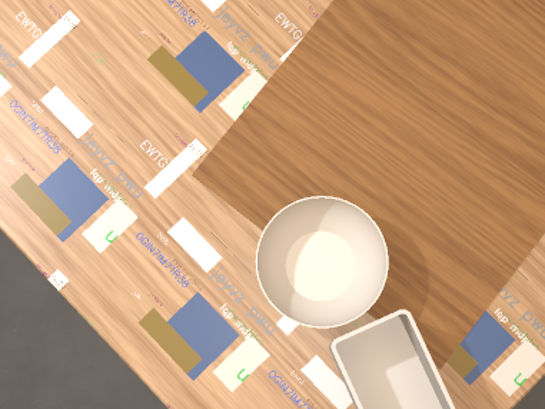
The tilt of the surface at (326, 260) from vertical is 90 deg.
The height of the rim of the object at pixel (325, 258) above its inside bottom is 4 cm.
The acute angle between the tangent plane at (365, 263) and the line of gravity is 45 deg.
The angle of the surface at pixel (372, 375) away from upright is 90 deg.
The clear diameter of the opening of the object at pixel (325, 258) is 11 cm.
